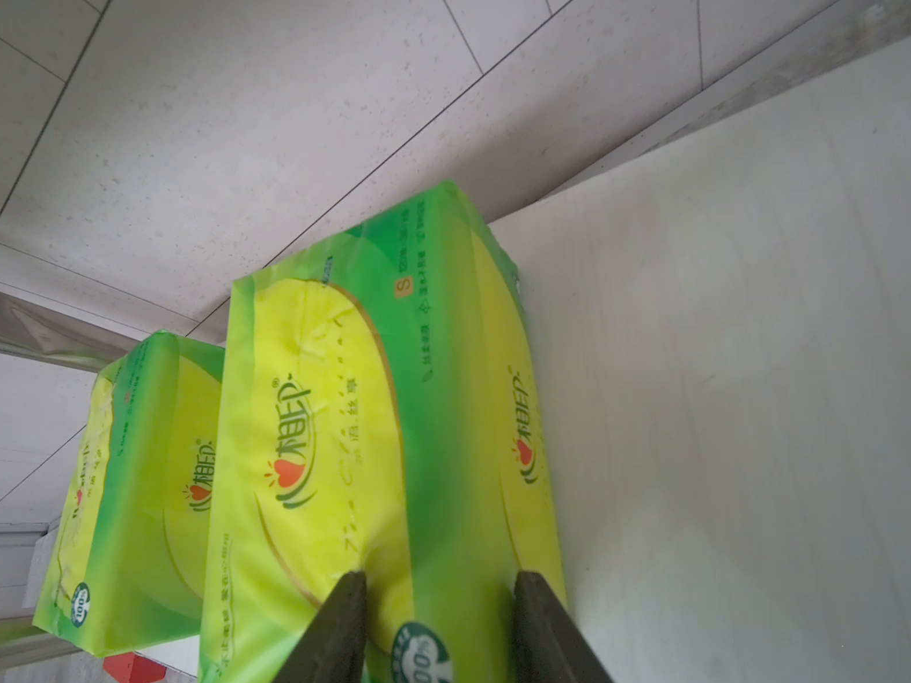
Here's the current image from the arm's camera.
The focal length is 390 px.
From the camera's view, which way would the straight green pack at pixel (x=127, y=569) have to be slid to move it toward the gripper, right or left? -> right
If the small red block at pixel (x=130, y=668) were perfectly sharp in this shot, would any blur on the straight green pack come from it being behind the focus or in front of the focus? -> in front of the focus
